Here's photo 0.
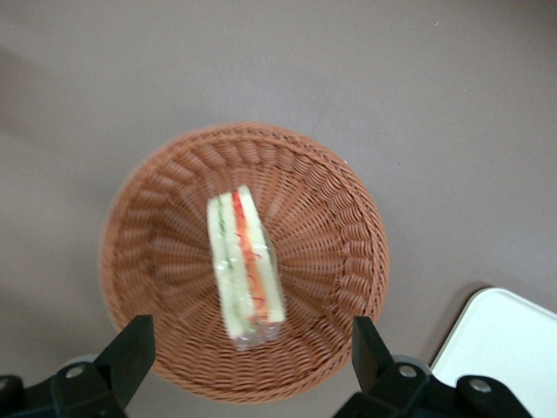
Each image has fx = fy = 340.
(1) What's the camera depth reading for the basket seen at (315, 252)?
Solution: 38.3 centimeters
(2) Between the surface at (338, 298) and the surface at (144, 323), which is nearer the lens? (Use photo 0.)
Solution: the surface at (144, 323)
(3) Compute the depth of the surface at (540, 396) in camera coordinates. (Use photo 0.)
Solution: 42.5 centimeters
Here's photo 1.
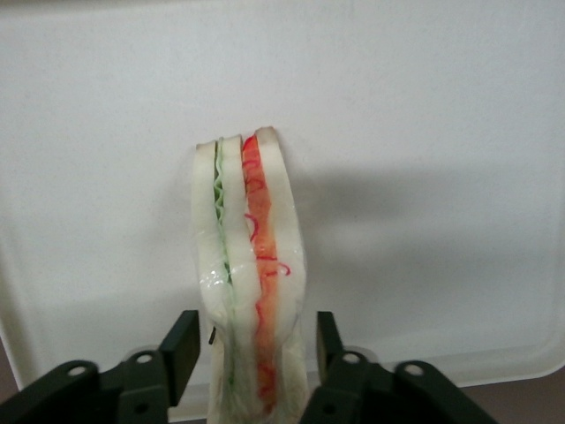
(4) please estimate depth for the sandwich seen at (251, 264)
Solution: 14.5 centimeters
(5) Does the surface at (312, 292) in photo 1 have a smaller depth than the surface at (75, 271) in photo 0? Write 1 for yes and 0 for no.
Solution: 1
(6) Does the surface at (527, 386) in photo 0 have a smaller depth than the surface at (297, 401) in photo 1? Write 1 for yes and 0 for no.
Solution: 0
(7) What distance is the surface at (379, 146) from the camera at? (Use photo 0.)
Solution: 38.6 centimeters
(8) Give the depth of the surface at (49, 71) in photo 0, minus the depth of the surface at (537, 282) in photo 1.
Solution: 13.6 centimeters
